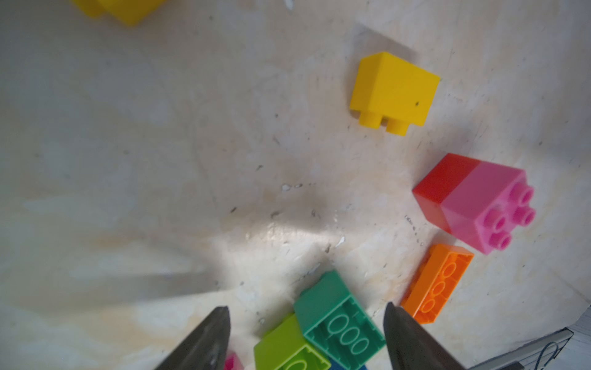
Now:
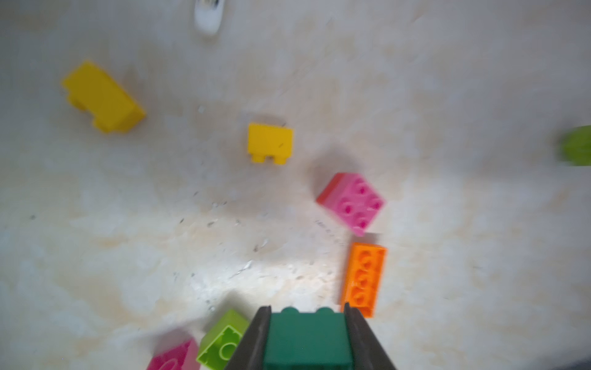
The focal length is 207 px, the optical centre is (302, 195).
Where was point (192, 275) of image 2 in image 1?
[241, 283]
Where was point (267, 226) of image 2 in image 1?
[348, 220]
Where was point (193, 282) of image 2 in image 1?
[241, 291]
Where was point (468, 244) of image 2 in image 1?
[529, 243]
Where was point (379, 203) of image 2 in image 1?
[529, 218]
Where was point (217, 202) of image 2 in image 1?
[289, 183]
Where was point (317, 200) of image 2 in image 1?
[414, 189]
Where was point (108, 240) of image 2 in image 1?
[108, 238]
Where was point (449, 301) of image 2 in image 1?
[490, 296]
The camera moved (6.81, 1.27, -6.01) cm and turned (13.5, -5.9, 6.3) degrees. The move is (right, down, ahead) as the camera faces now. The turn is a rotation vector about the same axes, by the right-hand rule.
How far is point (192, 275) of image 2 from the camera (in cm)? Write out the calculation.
Same point in image 1: (241, 283)
Lens distortion: small, but non-square pixels can throw off triangulation
Depth ≈ 15.5 cm
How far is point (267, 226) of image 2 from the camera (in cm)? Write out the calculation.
Same point in image 1: (348, 220)
Lens distortion: small
Corrected for the turn = (348, 220) rotated by (-13.5, 5.9, -6.3) degrees = (380, 266)
Disparity in x = 380 - 267 = 113 px
Pixels from centre = 380 - 302 = 78 px
Depth = (focal length × move right - pixels from centre × move ahead) / disparity = (207 × 6.81 - 78 × (-6.01)) / 113 = (1409.67 - (-468.78)) / 113 = 1878.45 / 113 = 16.6 cm
